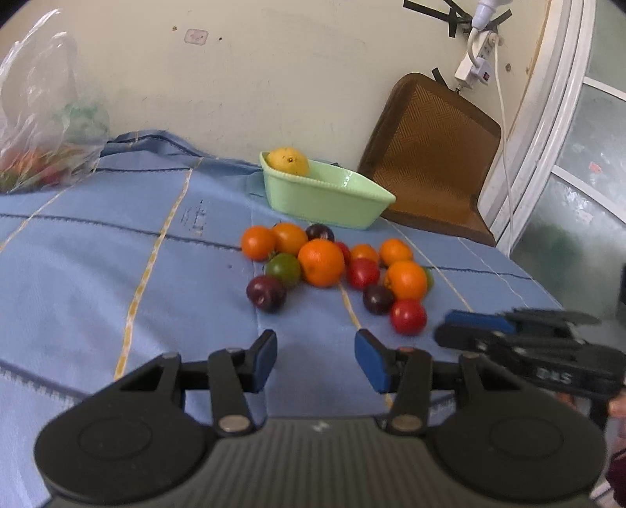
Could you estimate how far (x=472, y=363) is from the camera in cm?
8.6

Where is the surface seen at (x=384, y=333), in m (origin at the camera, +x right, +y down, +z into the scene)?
(0.048, 0.049, 0.214)

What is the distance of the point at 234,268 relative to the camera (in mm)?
223

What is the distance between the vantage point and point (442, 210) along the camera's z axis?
58.7 cm

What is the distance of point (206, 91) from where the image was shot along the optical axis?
0.367 metres

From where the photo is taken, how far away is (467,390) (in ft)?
0.227

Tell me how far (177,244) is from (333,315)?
0.141m

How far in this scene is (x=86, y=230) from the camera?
192 millimetres

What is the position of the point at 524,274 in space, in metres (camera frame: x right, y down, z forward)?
(0.410, 0.012, 0.483)

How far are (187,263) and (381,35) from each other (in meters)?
0.487

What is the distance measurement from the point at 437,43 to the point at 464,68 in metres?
0.074

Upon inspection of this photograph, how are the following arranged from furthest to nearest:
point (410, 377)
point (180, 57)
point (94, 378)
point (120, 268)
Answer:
point (180, 57), point (120, 268), point (94, 378), point (410, 377)

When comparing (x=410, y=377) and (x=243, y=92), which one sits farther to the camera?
(x=243, y=92)

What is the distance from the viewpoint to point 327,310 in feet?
0.716

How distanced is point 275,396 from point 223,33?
0.473 meters

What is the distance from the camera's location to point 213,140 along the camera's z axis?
0.422 metres

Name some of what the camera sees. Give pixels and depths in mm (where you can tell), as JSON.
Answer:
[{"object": "clear plastic bag", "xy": [43, 117]}, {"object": "green basket", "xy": [324, 195], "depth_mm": 323}, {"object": "power strip", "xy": [475, 62], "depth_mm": 384}, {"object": "yellow lemon", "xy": [289, 160], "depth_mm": 391}]
